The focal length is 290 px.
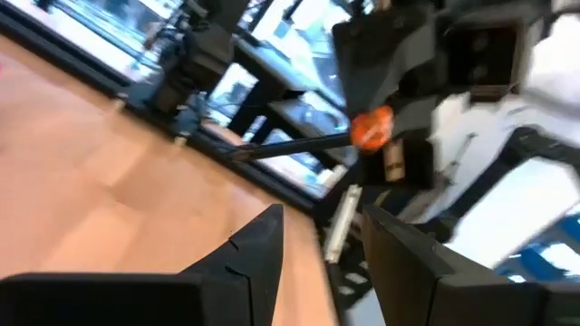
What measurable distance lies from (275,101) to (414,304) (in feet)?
3.411

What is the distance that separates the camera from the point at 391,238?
7.9cm

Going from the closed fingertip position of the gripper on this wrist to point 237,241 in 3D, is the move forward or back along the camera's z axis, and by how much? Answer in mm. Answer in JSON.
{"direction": "back", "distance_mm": 36}

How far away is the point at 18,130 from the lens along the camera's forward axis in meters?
0.303

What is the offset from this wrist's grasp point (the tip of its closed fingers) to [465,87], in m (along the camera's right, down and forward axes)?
(0.111, -0.074, 0.094)

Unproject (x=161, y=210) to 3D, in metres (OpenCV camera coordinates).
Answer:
(-0.160, 0.054, 0.355)

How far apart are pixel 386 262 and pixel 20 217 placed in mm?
297

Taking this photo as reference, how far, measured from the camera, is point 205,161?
1.706 feet

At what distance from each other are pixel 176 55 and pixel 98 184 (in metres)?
0.244

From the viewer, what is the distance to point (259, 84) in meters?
1.056

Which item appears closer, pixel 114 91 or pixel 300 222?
pixel 114 91

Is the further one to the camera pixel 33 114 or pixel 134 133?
pixel 134 133

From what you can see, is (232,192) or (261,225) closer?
(261,225)

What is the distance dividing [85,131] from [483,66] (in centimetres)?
43.2

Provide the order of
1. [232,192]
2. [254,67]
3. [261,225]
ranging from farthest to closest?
[254,67] > [232,192] > [261,225]

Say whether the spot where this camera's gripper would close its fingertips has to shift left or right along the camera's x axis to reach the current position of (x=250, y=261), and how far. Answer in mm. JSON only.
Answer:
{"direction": "left", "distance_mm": 19}

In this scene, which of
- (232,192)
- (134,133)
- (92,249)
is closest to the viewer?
(92,249)

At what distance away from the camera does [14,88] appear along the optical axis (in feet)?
1.138

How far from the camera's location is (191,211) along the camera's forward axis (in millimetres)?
392

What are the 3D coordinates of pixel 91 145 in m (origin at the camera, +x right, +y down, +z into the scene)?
(-0.249, -0.025, 0.359)

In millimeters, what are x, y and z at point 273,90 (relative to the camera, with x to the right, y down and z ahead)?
(-71, -275, 1063)

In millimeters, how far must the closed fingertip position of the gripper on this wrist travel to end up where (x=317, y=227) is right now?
526

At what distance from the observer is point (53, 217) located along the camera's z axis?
10.16 inches

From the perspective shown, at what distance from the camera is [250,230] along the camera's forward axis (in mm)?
81

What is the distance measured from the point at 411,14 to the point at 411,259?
160 mm

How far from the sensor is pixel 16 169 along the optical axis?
270 mm

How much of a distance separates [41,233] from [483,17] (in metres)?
0.367
